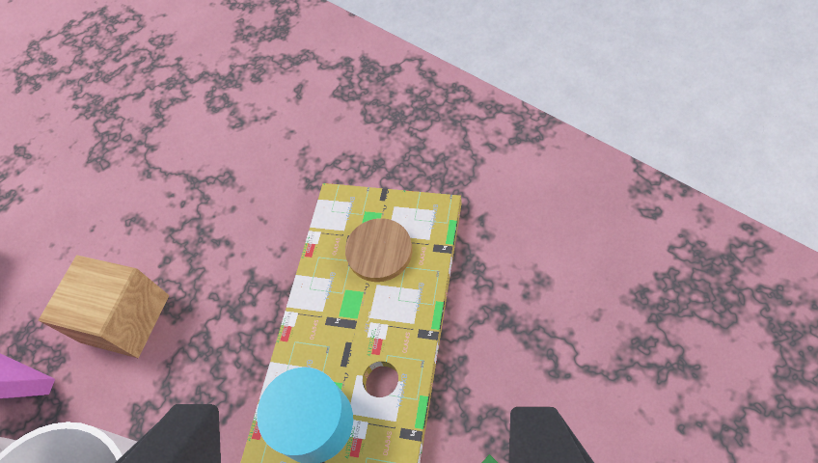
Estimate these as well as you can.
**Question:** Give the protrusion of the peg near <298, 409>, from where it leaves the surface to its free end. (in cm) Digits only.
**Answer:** 3.3

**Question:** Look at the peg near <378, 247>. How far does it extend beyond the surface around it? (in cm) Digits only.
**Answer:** 0.7

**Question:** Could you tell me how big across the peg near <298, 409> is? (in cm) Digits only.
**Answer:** 4.8

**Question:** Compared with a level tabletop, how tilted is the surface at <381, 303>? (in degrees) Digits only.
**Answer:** 0

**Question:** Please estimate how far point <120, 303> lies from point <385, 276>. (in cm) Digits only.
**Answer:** 16.8

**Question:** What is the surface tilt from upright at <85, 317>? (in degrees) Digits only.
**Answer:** 90

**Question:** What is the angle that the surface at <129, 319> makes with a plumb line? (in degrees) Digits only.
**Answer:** 0

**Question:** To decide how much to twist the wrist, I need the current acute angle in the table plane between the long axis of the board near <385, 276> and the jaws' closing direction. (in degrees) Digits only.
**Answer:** 80

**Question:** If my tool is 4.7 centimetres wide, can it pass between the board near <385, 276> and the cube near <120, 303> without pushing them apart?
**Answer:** yes

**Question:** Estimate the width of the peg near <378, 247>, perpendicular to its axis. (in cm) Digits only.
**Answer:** 4.5

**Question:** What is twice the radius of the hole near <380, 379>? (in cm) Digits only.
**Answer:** 2.2

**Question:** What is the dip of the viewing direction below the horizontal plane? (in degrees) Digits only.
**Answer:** 60

